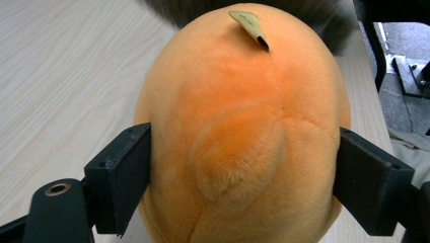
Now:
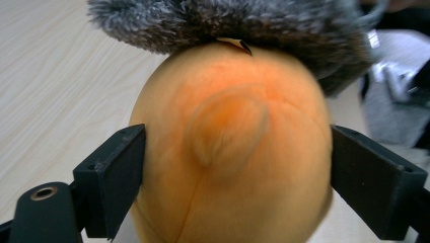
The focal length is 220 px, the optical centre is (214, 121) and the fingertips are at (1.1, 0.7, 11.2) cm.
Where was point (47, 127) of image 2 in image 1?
[57, 109]
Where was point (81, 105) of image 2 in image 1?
[91, 88]
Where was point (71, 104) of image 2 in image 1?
[80, 87]
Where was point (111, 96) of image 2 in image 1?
[120, 79]
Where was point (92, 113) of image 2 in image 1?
[102, 96]
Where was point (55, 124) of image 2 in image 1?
[65, 106]
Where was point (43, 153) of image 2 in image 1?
[54, 133]
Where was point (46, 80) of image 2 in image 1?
[54, 64]
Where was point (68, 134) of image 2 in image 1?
[78, 115]
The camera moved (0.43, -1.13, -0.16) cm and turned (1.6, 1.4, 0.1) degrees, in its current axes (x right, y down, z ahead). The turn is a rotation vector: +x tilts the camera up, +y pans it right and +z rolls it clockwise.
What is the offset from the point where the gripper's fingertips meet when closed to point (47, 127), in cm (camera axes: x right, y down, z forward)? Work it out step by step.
Match in image 1: (57, 109)
Lens distortion: small
Corrected for the turn = (57, 109) rotated by (-1.6, -1.4, -0.1) degrees = (49, 115)
Disparity in y = 115 - 127 = -12 px
Pixels from centre = 115 - 121 = -6 px
Depth = (focal length * move down - pixels from centre * move ahead) / disparity = (220 * (-1.13) - (-6) * (-0.16)) / (-12) = (-248.6 - 0.96) / (-12) = -249.56 / (-12) = 20.8 cm
Right of the camera = (x - centre x) * depth / focal length = (47 - 214) * 20.8 / 220 = -15.8 cm
Down from the camera = (y - centre y) * depth / focal length = (127 - 121) * 20.8 / 220 = 0.6 cm
From the fingertips = (right, down, depth) - fingertips = (-15.8, 0.6, 20.8) - (1.1, 0.7, 11.2) = (-16.9, -0.1, 9.6) cm
Would the fingertips close on that exact spot? no
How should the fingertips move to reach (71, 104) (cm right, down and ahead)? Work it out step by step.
Match in image 1: (80, 87)
Lens distortion: small
Corrected for the turn = (80, 87) rotated by (-1.6, -1.4, -0.1) degrees = (73, 93)
Disparity in y = 93 - 104 = -11 px
Pixels from centre = 93 - 121 = -28 px
Depth = (focal length * move down - pixels from centre * move ahead) / disparity = (220 * (-1.13) - (-28) * (-0.16)) / (-11) = (-248.6 - 4.48) / (-11) = -253.08 / (-11) = 23.0 cm
Right of the camera = (x - centre x) * depth / focal length = (71 - 214) * 23.0 / 220 = -14.9 cm
Down from the camera = (y - centre y) * depth / focal length = (104 - 121) * 23.0 / 220 = -1.8 cm
From the fingertips = (right, down, depth) - fingertips = (-14.9, -1.8, 23.0) - (1.1, 0.7, 11.2) = (-16.0, -2.5, 11.8) cm
Would the fingertips close on that exact spot? no
